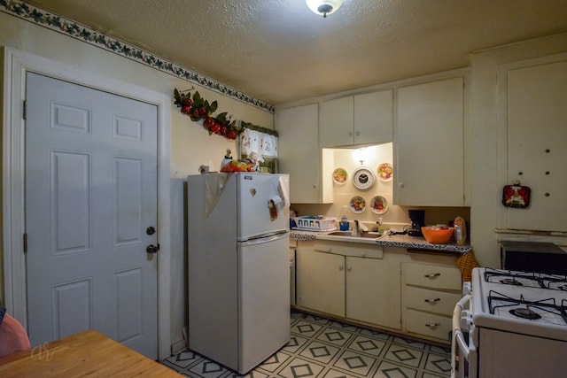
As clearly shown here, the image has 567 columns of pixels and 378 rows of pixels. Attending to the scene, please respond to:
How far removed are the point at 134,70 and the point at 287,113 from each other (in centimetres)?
172

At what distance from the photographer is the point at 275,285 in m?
2.28

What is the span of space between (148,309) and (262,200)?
1159mm

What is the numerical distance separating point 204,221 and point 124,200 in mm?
570

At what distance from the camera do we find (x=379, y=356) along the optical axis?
87.7 inches

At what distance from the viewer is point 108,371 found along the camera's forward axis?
2.92 ft

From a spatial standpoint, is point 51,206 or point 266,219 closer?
point 51,206

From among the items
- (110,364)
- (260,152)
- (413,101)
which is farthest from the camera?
(260,152)

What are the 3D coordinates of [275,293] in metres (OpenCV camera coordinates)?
(-0.06, 0.84, 2.29)

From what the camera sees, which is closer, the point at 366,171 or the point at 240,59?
the point at 240,59

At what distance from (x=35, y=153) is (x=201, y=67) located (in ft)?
4.37

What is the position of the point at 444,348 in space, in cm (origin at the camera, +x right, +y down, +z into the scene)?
(130, 129, 231)

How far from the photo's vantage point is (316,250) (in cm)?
286

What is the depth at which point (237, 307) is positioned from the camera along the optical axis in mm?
2020

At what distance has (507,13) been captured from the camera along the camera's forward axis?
1654 millimetres

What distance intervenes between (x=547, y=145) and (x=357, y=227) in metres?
1.64

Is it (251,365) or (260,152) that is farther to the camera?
(260,152)

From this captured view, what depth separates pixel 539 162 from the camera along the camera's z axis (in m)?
1.97

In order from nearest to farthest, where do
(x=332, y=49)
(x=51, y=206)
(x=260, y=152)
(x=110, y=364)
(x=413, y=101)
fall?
(x=110, y=364), (x=51, y=206), (x=332, y=49), (x=413, y=101), (x=260, y=152)

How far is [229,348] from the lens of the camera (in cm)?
206

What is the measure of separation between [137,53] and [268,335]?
2.30 metres

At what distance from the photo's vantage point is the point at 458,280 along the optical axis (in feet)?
7.27

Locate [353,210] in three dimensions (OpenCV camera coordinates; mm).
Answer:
(792, 242, 3260)
